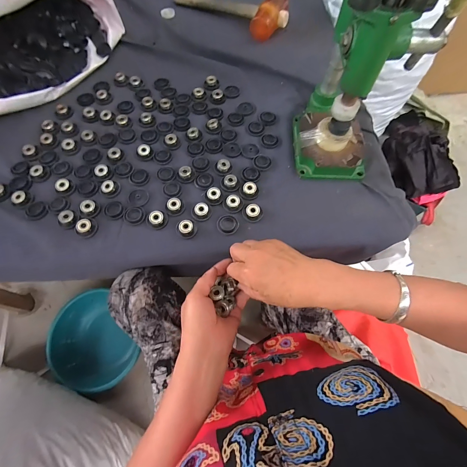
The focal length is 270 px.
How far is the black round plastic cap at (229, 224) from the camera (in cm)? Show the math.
Edges: (217, 224), (238, 224)
Real size ≈ 3.4 cm
Size in pixels = 238 − 217 = 21 px
Depth = focal length × real size / size in pixels = 270 × 3.4 / 21 = 43.7 cm
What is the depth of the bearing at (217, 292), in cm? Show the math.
Edges: (216, 285), (216, 301)
Real size ≈ 2.2 cm
Size in pixels = 301 − 285 = 16 px
Depth = focal length × real size / size in pixels = 270 × 2.2 / 16 = 37.1 cm
